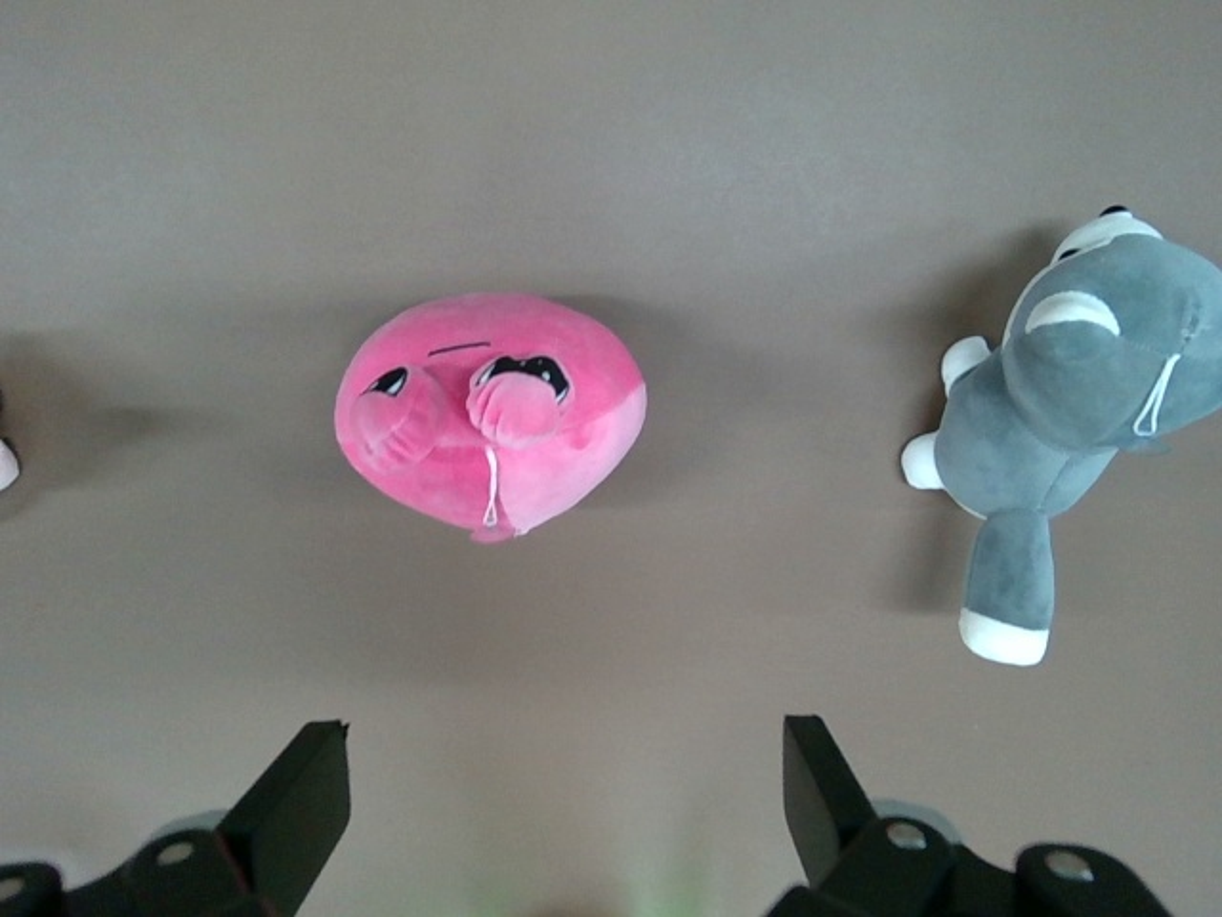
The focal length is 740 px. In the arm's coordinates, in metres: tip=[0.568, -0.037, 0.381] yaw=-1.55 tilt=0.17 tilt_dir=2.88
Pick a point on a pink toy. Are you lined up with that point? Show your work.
Pink toy: at (489, 405)
Where the gripper would land: (615, 430)
Offset right in the picture ≈ -0.055 m
Offset up in the picture ≈ 0.032 m
Picture right, in the arm's axes = (cos(yaw), sin(yaw)) = (cos(-1.55), sin(-1.55)) = (0.021, -1.000)
Picture up, in the arm's axes = (-sin(yaw), cos(yaw)) = (1.000, 0.021)
Move = offset right × picture right + offset up × picture up = -0.055 × (0.021, -1.000) + 0.032 × (1.000, 0.021) = (0.031, 0.056) m
Target = tip + move = (0.568, -0.037) + (0.031, 0.056) = (0.599, 0.019) m
Distance to move = √(0.031² + 0.056²) = 0.064 m
Lined up (within 0.02 m)? 0.064 ≥ 0.02, so no
